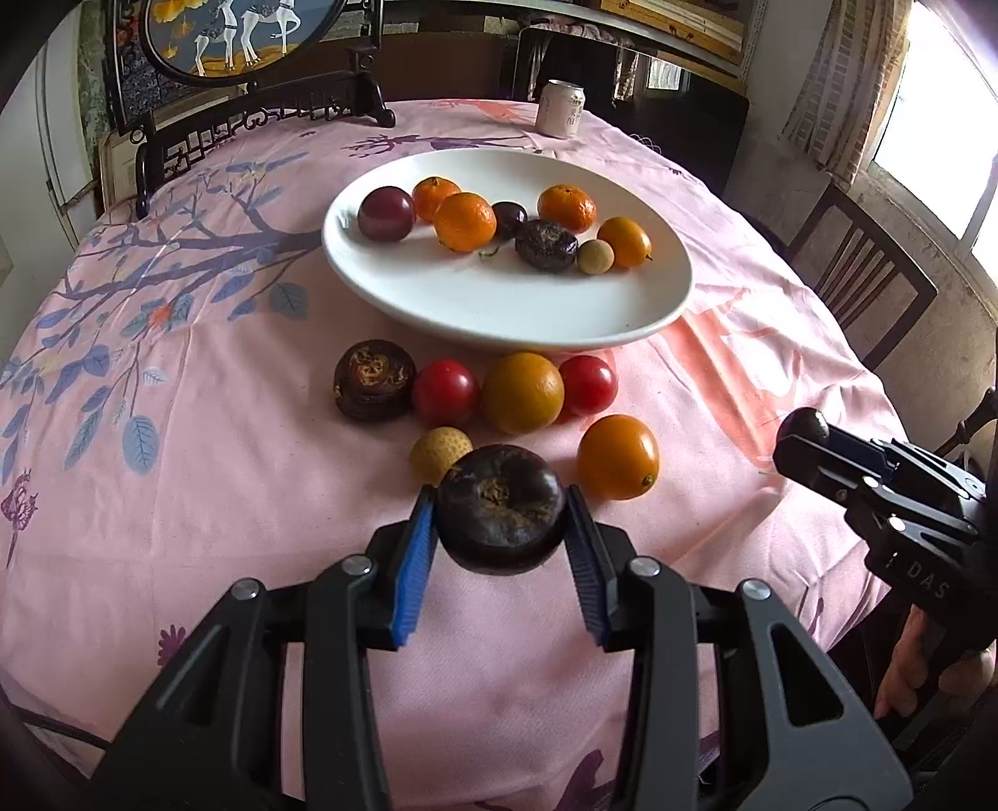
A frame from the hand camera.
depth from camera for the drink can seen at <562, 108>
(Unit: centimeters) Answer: The depth is 43.4 centimeters.
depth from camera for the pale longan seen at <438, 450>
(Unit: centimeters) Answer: The depth is 14.5 centimeters.
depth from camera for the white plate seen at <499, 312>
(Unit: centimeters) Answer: The depth is 21.6 centimeters.
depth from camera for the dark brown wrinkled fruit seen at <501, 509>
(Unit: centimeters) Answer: The depth is 10.6 centimeters.
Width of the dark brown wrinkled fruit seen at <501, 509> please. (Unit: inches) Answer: roughly 1.4 inches
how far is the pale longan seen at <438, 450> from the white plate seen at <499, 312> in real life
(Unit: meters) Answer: That's roughly 0.101 meters.
